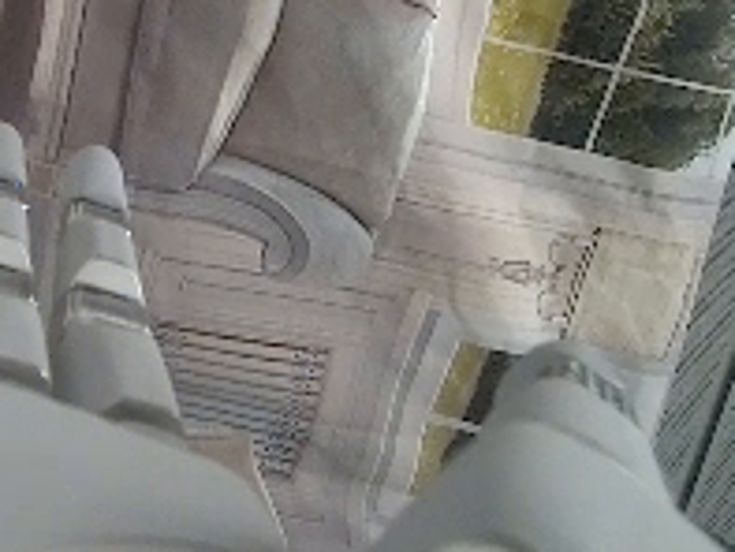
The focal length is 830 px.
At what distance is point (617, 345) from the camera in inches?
38.31

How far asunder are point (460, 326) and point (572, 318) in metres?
0.128

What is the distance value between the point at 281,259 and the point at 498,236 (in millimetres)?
210

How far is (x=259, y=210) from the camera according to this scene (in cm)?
77.5

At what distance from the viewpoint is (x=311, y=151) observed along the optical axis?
0.773 meters

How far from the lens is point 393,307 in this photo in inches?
33.72

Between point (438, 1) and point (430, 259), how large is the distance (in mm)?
219

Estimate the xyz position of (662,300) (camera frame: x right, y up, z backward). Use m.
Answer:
(0.264, -0.016, -0.965)

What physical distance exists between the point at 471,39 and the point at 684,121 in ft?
0.684

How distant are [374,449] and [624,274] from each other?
0.289 meters

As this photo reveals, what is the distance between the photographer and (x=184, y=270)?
2.482 ft

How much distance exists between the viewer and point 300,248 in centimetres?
80.2

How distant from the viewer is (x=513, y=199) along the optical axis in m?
0.885

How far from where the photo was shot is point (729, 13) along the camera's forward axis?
0.882 meters

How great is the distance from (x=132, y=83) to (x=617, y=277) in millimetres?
514

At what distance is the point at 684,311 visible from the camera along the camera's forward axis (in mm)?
976

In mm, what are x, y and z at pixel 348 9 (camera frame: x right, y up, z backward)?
(-18, 212, -735)

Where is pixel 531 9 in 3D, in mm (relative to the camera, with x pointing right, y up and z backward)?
(139, 229, -842)
